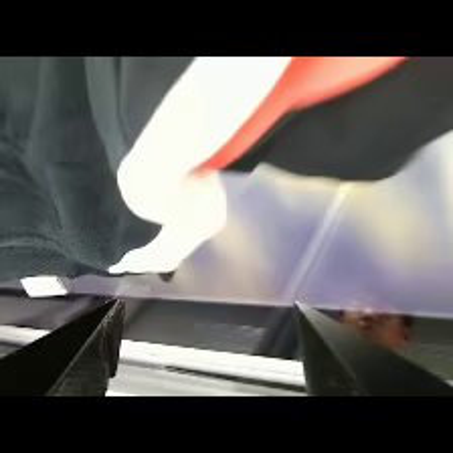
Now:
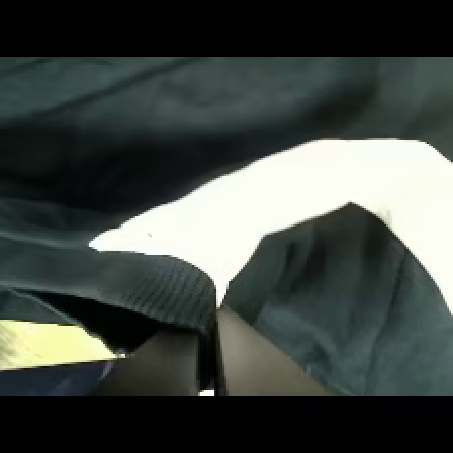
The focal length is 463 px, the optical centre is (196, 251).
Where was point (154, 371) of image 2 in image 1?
on the gripper
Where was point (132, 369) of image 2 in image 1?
on the gripper
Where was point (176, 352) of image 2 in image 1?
on the gripper
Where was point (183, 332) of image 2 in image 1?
on the gripper
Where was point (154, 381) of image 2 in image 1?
on the gripper
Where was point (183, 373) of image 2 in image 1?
on the gripper
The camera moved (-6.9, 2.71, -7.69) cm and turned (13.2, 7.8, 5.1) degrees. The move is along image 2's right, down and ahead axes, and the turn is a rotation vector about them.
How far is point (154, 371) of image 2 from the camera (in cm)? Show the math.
In image 1: it moves with the camera, so can't triangulate
Depth ≈ 11.0 cm
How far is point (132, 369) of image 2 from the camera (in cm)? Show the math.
In image 1: it moves with the camera, so can't triangulate
Depth ≈ 11.1 cm
